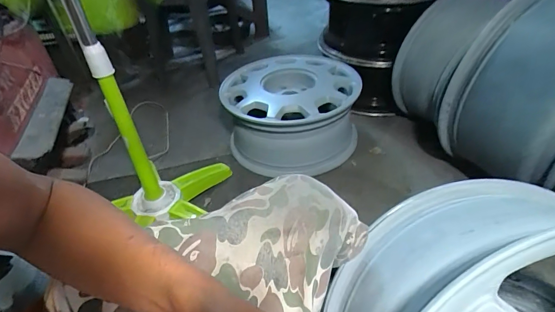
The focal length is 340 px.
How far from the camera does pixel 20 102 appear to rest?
102.0 cm

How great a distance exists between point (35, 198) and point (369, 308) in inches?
13.91

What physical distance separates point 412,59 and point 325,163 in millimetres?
373

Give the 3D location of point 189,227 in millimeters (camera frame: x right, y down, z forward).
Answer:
(-98, 80, 374)

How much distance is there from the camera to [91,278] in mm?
279

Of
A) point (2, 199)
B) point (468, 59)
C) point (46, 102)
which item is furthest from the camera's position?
point (46, 102)

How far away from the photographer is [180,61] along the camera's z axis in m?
2.07

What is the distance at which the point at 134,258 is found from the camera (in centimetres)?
25.5

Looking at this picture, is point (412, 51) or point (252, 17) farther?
point (252, 17)

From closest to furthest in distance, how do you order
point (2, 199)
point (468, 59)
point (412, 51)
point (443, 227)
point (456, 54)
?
point (2, 199)
point (443, 227)
point (468, 59)
point (456, 54)
point (412, 51)

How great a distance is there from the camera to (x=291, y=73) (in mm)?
1151

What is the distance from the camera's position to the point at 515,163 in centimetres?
65.4

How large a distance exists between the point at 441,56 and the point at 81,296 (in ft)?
2.87

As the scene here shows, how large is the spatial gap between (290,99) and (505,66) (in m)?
0.54

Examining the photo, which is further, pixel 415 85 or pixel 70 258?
pixel 415 85

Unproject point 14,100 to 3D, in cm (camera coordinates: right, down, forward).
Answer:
(-77.3, -16.3, 98.5)

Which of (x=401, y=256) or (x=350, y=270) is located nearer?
(x=401, y=256)

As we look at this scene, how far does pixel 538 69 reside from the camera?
0.60m

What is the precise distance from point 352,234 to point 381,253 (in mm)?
40

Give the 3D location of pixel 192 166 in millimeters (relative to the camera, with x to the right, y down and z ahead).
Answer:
(-275, 34, 1079)

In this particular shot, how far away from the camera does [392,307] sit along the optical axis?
345 mm

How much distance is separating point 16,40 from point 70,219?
113.9cm

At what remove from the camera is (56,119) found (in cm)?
115.0
